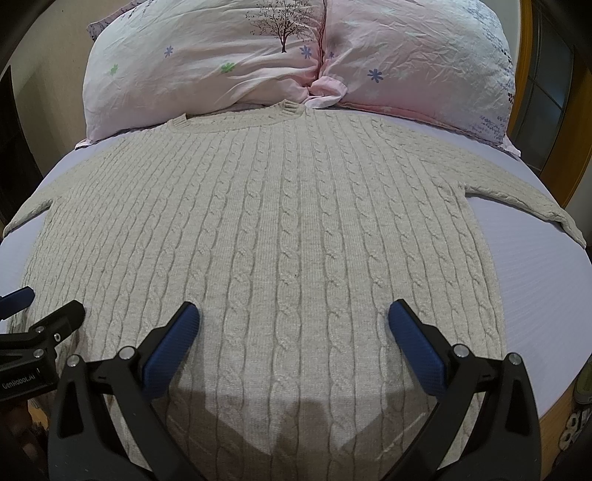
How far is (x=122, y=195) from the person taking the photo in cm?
20.2

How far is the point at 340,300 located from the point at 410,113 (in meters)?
0.356

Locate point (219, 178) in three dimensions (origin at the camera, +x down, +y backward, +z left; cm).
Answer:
(-6.3, -20.7, 7.5)

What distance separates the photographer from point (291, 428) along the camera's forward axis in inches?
3.50

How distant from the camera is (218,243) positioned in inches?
6.30

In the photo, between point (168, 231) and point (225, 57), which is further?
point (225, 57)

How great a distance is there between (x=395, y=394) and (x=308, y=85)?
39.9cm

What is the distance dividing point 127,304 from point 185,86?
334mm

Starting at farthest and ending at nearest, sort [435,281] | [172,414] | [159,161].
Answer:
[159,161], [435,281], [172,414]

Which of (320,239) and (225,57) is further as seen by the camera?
(225,57)

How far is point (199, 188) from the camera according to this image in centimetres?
20.0

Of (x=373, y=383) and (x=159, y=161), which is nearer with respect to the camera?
(x=373, y=383)

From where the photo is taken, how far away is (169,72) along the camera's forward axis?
243mm

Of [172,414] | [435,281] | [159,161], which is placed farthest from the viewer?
[159,161]

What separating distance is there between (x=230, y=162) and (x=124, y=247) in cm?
13.7

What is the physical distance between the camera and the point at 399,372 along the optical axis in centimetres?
10.5

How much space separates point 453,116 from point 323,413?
452 millimetres

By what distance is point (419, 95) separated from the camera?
0.274m

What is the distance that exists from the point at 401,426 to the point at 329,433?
1.61 inches

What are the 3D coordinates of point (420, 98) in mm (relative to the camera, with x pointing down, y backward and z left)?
(-238, -278, -203)

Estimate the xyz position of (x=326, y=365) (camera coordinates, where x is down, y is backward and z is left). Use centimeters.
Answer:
(6.7, -11.0, -1.6)

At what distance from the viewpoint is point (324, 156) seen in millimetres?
226

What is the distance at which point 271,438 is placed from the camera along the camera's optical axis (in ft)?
0.280
